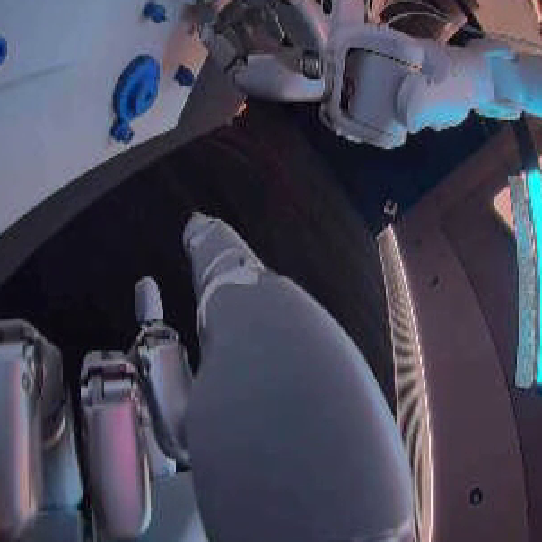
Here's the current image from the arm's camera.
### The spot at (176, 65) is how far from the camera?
26 centimetres

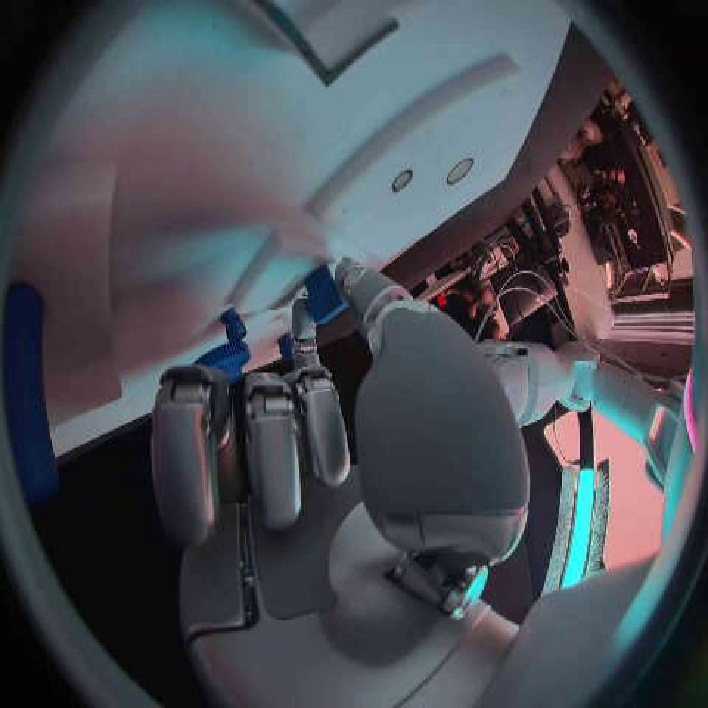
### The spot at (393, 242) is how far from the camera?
16 centimetres

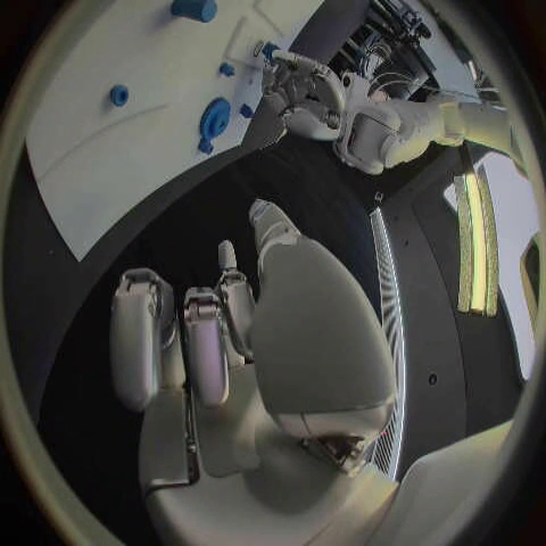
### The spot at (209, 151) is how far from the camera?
22 centimetres

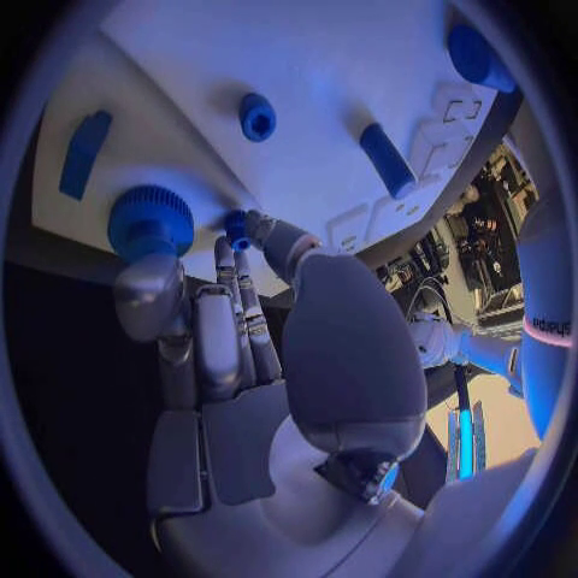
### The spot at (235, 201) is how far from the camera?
11 centimetres

